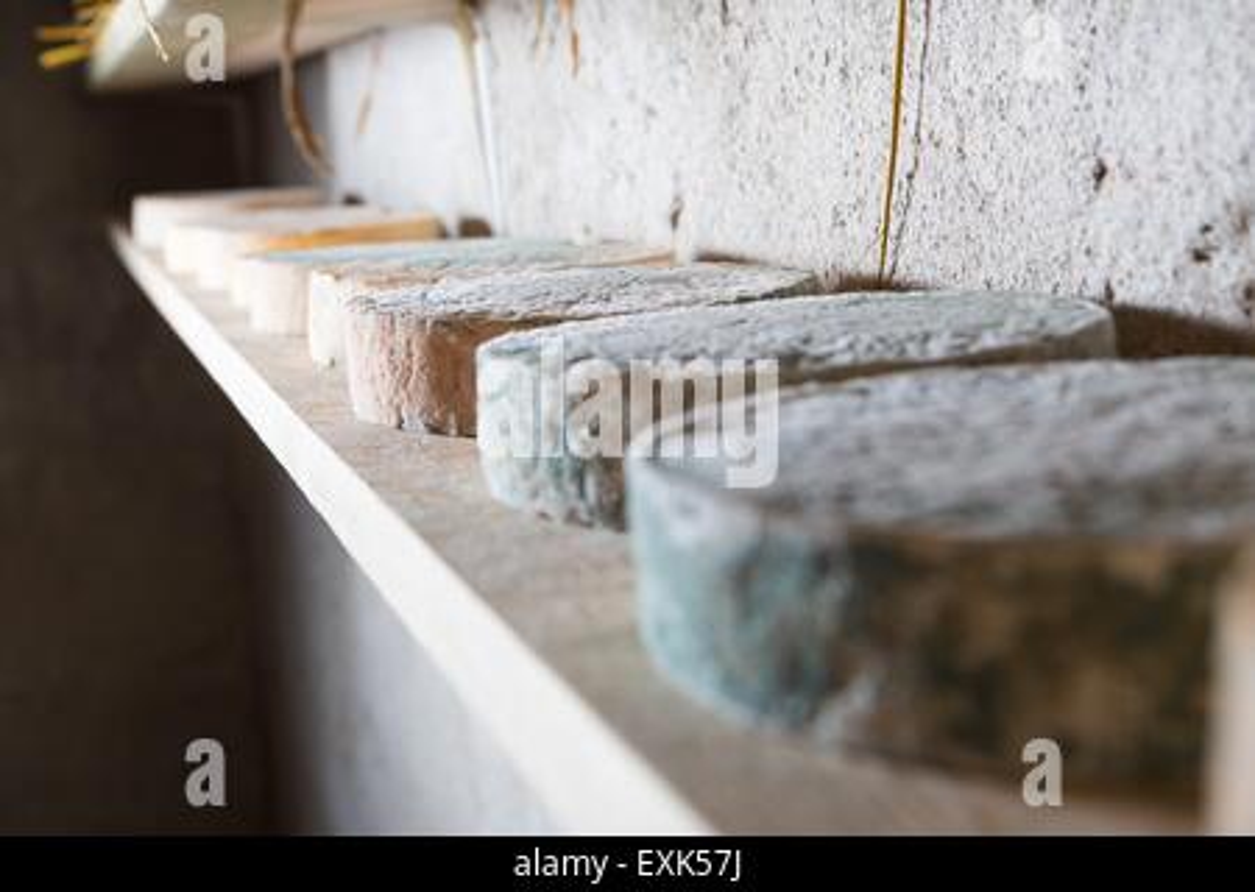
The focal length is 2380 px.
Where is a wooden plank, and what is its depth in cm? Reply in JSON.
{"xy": [567, 631], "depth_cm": 128.1}
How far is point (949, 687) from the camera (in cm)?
111.7
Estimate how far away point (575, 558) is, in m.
1.399
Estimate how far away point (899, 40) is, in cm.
185.2
